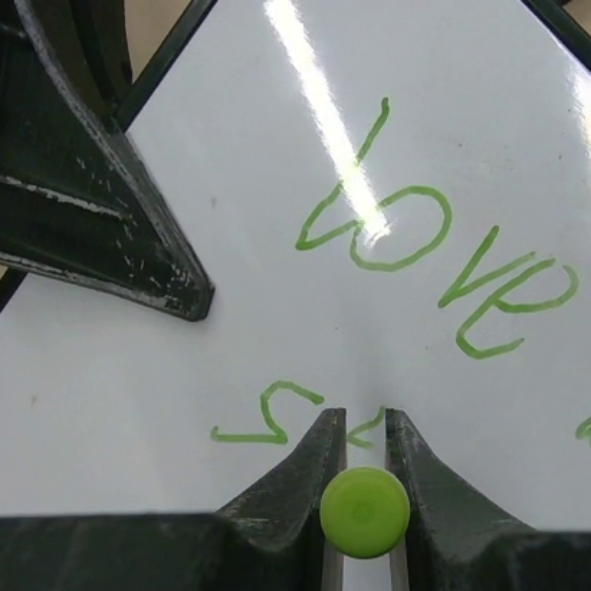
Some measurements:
[request] Is the claim 'the whiteboard at pixel (573,351) is not on the left side of the photo' correct?
[reply] Yes.
[request] If the camera were level and pointing due south, would the whiteboard at pixel (573,351) be toward the east or west?
[reply] West.
